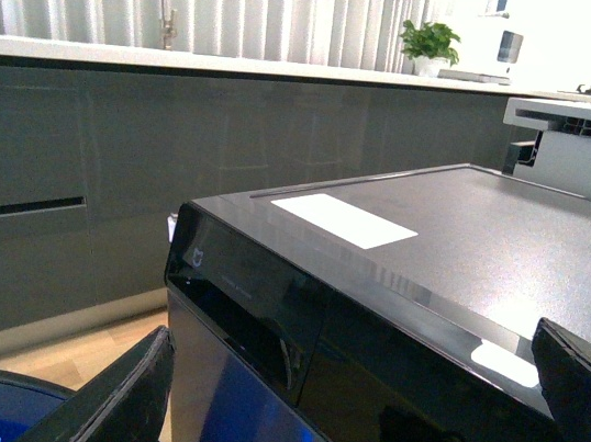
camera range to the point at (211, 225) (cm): 38.0
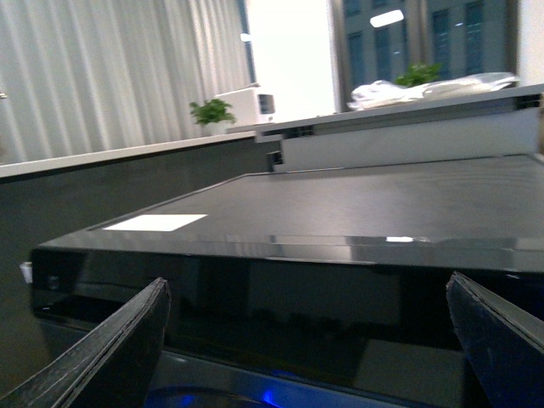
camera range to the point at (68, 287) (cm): 38.6
